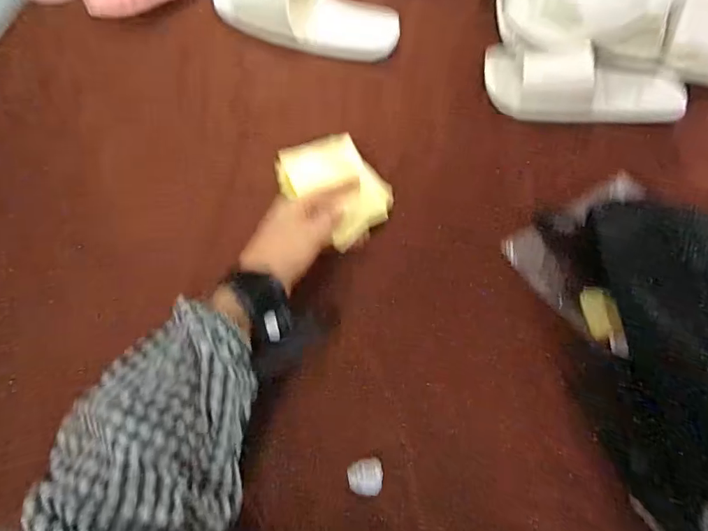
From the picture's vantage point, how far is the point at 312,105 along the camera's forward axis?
0.582 meters

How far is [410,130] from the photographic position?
1.856 ft

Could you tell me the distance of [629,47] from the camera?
58.3 cm

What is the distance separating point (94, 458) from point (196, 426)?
6.8cm

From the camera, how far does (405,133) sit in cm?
56.4

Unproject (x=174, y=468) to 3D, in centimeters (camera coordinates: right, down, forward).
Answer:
(-12.3, 13.8, 33.7)

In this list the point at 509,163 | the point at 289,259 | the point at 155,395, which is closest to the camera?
the point at 155,395

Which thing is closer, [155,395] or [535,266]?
[155,395]

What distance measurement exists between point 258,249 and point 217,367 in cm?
10.7

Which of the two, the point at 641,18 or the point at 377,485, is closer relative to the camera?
the point at 377,485

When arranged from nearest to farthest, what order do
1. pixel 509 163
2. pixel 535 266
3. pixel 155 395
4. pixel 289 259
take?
pixel 155 395 → pixel 289 259 → pixel 535 266 → pixel 509 163

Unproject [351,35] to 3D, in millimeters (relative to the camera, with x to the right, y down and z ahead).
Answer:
(-3, -287, 613)

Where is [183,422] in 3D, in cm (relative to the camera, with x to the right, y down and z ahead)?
(-11.8, 10.9, 34.3)

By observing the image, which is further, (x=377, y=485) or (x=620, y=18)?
(x=620, y=18)

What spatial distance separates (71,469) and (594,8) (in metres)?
0.705

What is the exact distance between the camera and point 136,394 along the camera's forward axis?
342 mm

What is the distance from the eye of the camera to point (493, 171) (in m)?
0.539

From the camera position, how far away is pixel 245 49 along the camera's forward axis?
0.608 meters

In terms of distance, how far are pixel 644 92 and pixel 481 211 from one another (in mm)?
266

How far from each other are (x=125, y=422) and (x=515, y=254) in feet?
1.203

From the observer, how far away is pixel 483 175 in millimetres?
537

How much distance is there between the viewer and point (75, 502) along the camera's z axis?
0.309 metres

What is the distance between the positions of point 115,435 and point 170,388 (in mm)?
44
